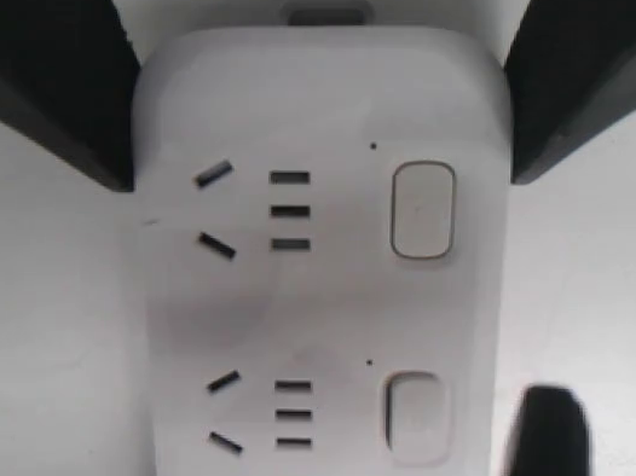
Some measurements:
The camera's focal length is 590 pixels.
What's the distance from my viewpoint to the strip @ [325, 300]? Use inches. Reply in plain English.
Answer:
Roughly 4.2 inches from the viewpoint.
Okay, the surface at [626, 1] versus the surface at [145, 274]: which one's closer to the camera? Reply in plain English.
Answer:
Going with the surface at [626, 1].
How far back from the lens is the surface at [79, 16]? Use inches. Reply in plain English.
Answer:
It's 3.9 inches away.
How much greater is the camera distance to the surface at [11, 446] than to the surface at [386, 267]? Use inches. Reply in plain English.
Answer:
2.1 inches more distance.
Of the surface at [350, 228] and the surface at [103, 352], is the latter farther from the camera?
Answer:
Yes.
